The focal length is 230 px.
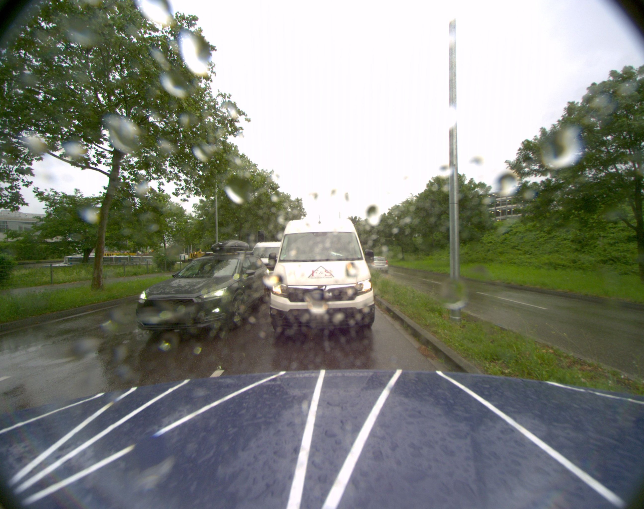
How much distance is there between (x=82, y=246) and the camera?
22.2 m

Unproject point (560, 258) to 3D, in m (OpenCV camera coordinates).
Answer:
(17.99, 0.10, 17.16)

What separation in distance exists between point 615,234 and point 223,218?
32820 millimetres

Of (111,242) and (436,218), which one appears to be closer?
(436,218)

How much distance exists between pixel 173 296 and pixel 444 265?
25950mm

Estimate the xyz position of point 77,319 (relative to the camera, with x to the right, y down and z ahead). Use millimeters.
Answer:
(-7177, 1831, 6594)

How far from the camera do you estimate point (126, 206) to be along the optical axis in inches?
441

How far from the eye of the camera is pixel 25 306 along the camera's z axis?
18.9 feet

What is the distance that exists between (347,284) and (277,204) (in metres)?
20.5

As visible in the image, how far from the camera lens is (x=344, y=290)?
151 inches

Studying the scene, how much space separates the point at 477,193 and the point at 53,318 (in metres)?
28.3

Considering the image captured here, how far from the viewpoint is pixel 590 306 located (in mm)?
8112

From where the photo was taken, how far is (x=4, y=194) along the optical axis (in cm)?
855

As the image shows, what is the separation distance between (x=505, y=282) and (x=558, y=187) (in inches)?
200

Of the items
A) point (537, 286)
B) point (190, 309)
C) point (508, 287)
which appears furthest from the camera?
point (508, 287)

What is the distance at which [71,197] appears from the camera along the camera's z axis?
851 inches

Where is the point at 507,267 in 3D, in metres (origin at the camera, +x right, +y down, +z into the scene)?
(15.20, 0.84, 18.61)

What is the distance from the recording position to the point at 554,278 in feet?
42.8

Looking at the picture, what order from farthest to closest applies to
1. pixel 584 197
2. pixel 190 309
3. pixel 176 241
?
pixel 176 241, pixel 584 197, pixel 190 309

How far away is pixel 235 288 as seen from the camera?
16.7ft

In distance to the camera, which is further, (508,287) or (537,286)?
(508,287)

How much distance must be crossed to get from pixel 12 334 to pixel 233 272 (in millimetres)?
5183

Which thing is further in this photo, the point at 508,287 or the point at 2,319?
the point at 508,287
